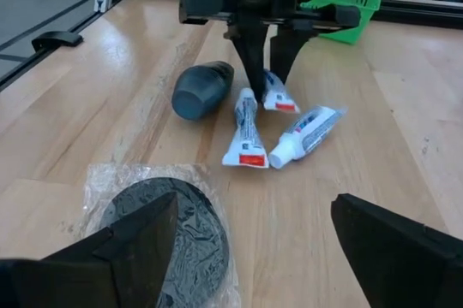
How far forward until the jaws are level with the dark little bottle at x=203, y=82 in millimetres? Number only. 160
To aim at the dark little bottle at x=203, y=82, where should the TCP go, across and up or down in millimetres? Number only. Use signs: + is right and up. [-31, 30]
